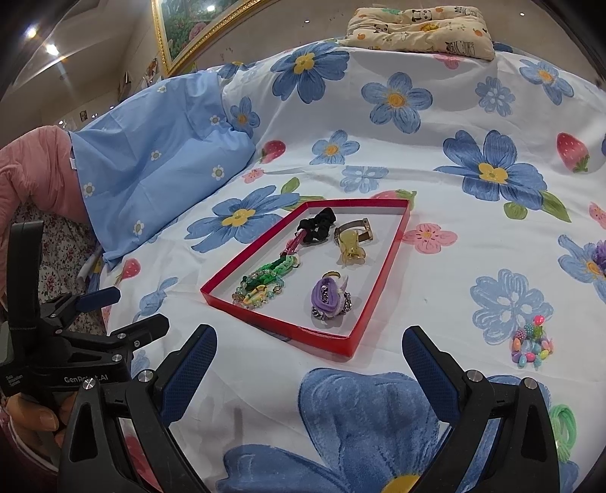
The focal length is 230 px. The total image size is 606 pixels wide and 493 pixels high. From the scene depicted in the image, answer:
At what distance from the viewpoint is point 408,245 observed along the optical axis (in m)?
0.30

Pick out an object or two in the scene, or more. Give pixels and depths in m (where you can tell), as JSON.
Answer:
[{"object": "bead bracelet", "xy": [532, 345]}, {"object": "red tray", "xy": [354, 347], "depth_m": 0.185}, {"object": "green band", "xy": [566, 425]}]

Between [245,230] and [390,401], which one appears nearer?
[390,401]

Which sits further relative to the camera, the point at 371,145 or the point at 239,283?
the point at 371,145

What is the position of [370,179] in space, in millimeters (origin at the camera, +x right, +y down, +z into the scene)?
(140, -177, 482)

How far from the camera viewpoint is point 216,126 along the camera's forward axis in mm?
776

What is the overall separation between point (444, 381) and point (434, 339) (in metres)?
0.13

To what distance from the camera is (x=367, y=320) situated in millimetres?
208

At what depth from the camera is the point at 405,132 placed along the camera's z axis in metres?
0.48

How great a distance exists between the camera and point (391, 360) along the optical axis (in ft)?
0.56

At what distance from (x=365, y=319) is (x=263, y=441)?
0.443 ft

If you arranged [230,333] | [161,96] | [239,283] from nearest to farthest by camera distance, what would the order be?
[230,333]
[239,283]
[161,96]

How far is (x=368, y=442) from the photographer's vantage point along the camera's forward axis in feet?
0.38

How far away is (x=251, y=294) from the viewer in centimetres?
28.8

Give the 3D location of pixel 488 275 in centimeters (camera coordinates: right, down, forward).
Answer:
(20.9, 1.7, 21.0)

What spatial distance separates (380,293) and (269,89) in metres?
0.72

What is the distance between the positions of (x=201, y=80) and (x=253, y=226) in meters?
0.85

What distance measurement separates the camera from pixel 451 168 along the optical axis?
1.374 ft
